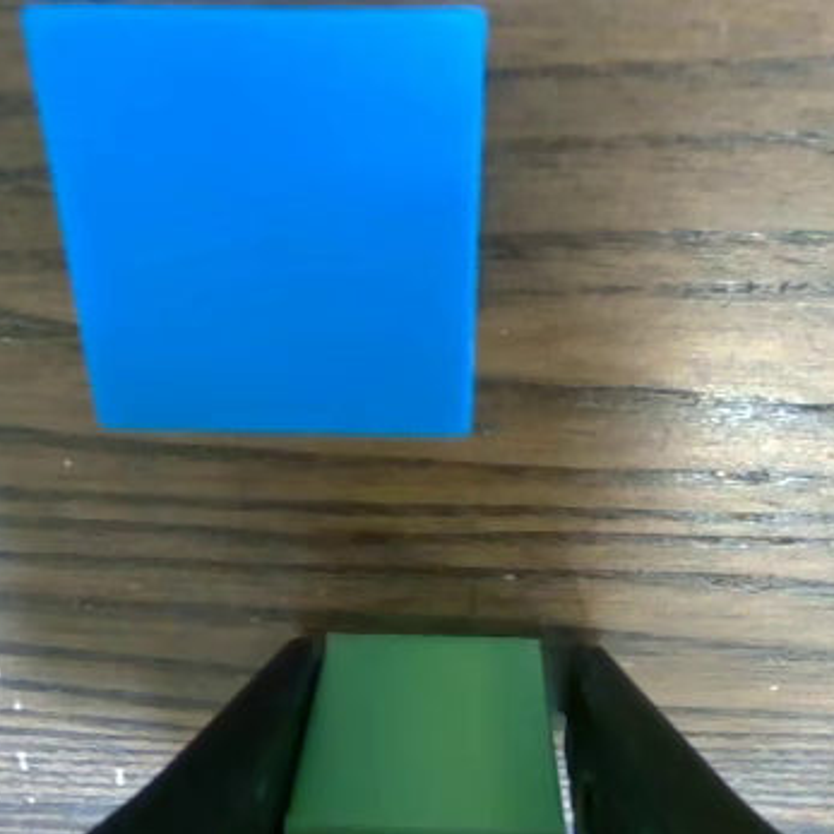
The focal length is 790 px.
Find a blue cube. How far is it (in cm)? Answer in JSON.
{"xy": [263, 133], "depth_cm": 4.4}
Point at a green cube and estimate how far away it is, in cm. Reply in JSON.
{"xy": [429, 779], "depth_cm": 7.4}
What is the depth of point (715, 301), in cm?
7.8
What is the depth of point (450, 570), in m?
0.091
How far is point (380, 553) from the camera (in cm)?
9.0
